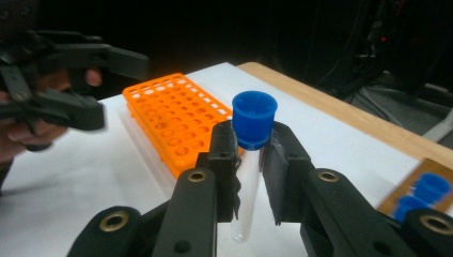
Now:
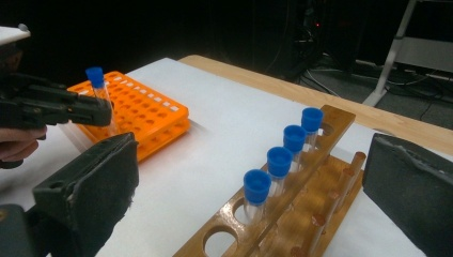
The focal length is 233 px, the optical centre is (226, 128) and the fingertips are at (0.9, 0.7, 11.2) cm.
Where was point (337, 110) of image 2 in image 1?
[442, 168]
